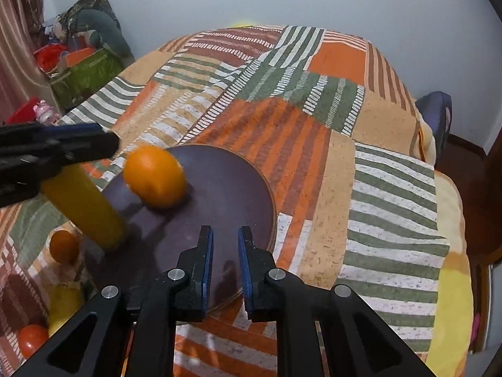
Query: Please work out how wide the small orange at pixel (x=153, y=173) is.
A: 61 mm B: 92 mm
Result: A
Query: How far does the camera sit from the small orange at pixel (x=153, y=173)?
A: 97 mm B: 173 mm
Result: B
